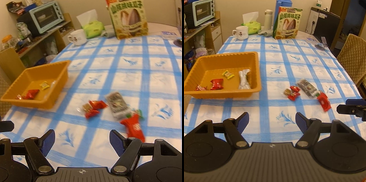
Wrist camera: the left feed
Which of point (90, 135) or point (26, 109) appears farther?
point (26, 109)

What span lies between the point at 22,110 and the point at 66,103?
198 mm

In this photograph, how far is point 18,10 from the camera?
3.457ft

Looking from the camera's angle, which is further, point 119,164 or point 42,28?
point 42,28

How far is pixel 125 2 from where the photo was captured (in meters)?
0.51

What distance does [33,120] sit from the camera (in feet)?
1.28

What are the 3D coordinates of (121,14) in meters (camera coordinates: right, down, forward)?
(0.159, -0.393, 0.557)

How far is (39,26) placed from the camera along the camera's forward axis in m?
1.12

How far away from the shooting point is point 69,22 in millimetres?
1409

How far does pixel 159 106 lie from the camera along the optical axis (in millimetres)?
300

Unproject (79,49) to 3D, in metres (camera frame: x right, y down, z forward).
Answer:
(-0.066, -0.241, 0.709)

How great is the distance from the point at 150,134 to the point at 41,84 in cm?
44.9

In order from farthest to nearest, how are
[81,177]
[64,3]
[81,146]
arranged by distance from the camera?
[64,3], [81,146], [81,177]

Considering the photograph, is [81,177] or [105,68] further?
[105,68]

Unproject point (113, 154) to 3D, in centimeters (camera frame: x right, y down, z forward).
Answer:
(5.0, 13.5, 24.7)

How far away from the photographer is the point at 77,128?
32.2 centimetres

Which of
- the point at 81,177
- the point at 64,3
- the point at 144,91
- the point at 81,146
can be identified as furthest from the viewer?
the point at 64,3

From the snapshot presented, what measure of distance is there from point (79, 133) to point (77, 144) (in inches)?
1.20

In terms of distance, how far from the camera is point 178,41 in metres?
0.51

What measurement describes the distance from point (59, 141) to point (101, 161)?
0.12 metres

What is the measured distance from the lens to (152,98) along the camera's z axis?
325 mm

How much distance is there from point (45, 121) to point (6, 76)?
110.4 centimetres

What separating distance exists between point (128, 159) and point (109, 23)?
1493 millimetres
